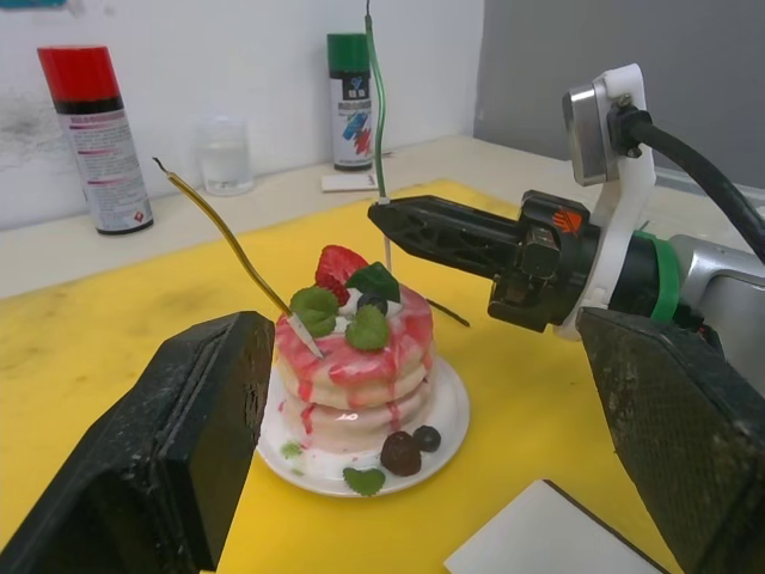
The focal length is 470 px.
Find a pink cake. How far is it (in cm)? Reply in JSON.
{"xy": [352, 397], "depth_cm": 21.8}
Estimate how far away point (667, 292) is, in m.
0.194
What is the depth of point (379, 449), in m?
0.230
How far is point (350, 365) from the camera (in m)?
0.213
